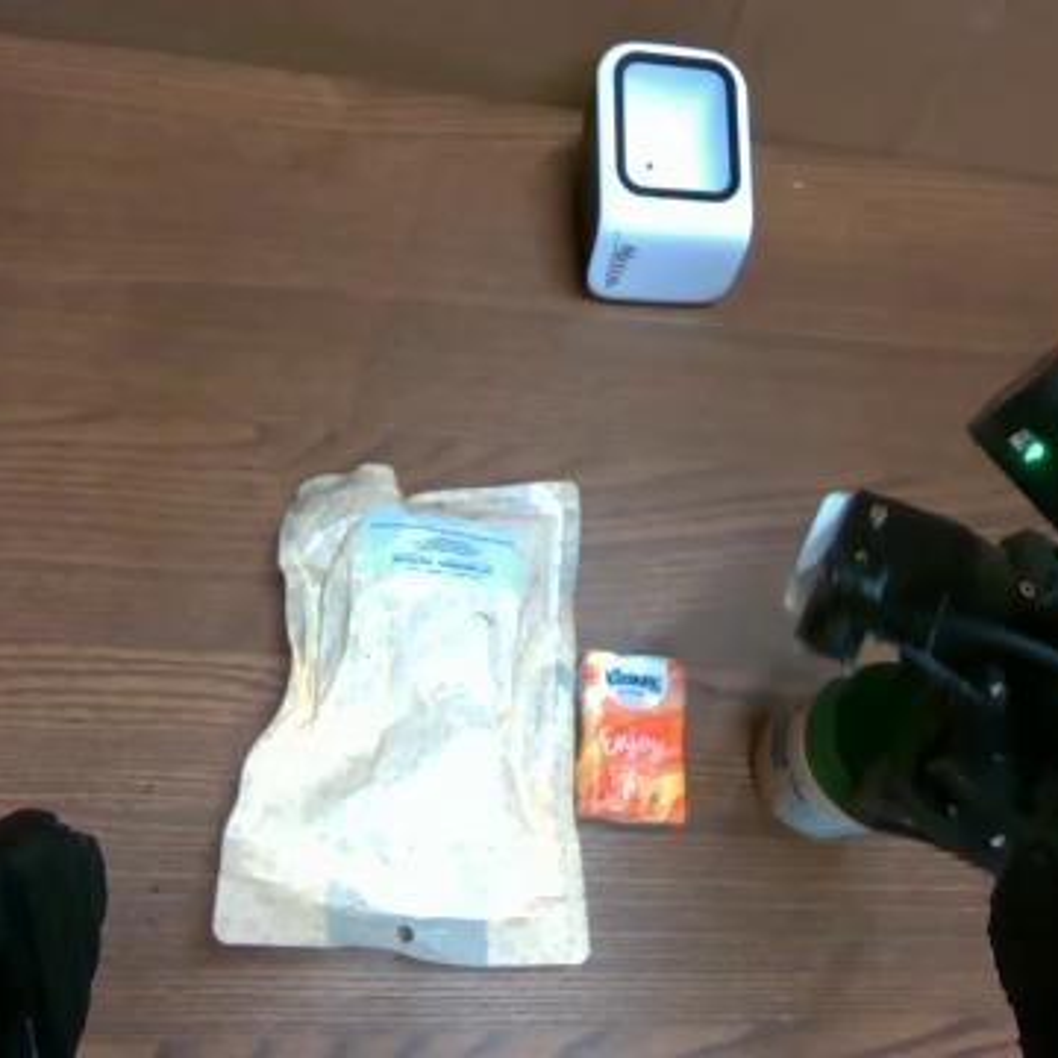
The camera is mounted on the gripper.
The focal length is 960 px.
<question>Hey, in this wrist-cam shot, is the packet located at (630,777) down or up from the white barcode scanner?
A) down B) up</question>
<answer>A)</answer>
<question>For the white barcode scanner, the stationary target, which direction must the pale pouch be moved horizontally in the image?
A) right B) left</question>
<answer>A)</answer>
<question>Direction check: does moving the pale pouch to the packet mean going left or right in the image?
A) right B) left</question>
<answer>A)</answer>
<question>Estimate the width of the packet: is it above 77 mm?
A) Yes B) No</question>
<answer>B)</answer>
<question>Considering only the image's vertical axis, to reach the white barcode scanner, which way does the pale pouch need to move?
A) down B) up</question>
<answer>B)</answer>
